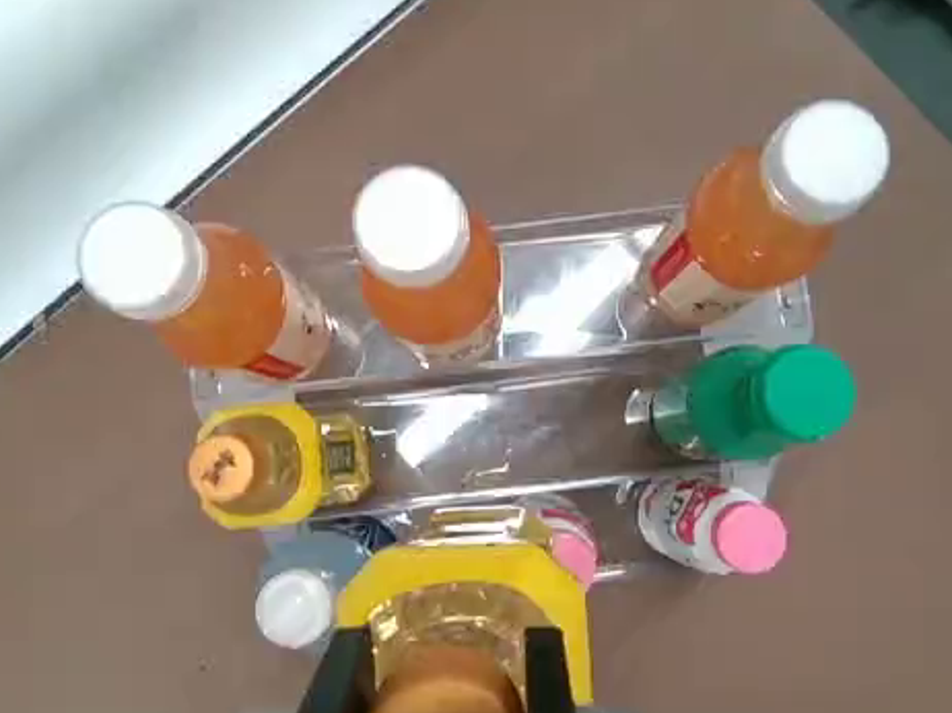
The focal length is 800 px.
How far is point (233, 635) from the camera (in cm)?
63.3
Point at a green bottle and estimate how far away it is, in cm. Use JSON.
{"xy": [749, 402], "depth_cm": 37.9}
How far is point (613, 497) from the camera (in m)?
0.635
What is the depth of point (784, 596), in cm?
63.4
